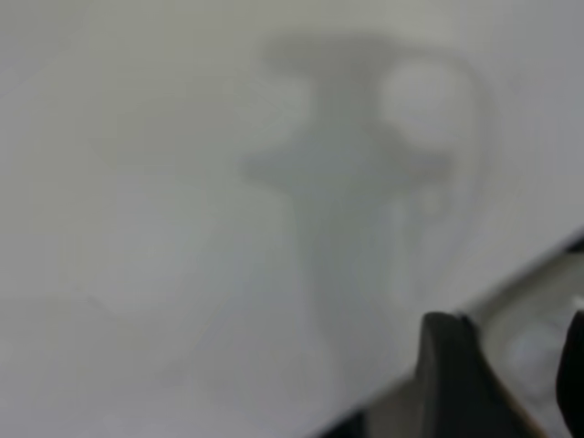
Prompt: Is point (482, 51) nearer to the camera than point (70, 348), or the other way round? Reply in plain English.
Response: It looks like point (482, 51) is nearer.

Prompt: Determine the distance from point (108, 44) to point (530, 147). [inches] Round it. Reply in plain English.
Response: Looks like 13 in.

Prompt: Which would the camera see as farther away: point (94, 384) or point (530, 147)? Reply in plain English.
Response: point (94, 384)

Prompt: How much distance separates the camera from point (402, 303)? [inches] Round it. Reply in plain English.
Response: Its depth is about 19 in.

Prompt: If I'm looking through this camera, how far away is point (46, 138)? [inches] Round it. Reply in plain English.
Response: Close to 19 in.

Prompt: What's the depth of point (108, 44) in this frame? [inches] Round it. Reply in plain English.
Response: That's 18 in.

